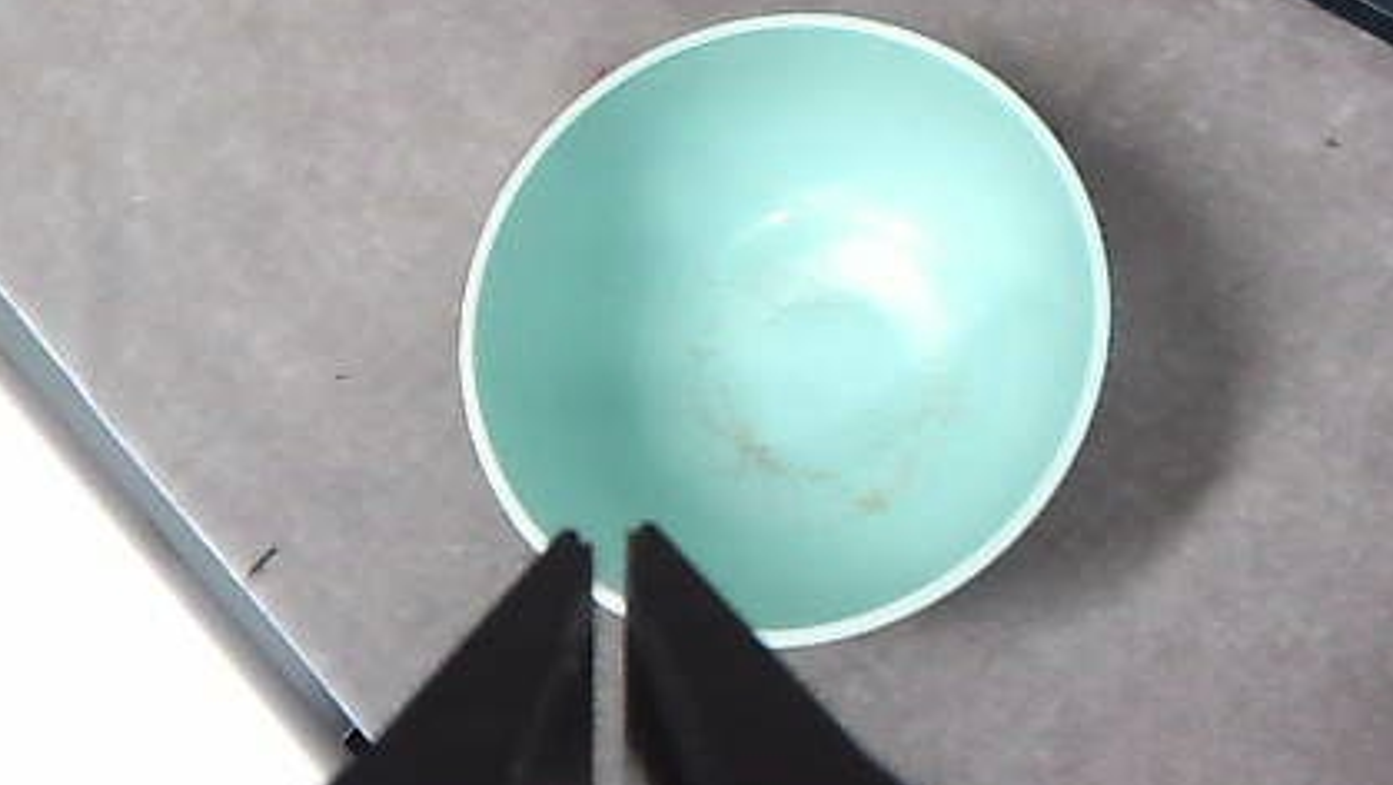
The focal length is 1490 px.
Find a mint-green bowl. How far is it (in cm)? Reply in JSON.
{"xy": [786, 297], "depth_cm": 32.8}
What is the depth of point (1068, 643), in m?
0.29
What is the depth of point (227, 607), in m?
0.35
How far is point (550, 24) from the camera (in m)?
0.38
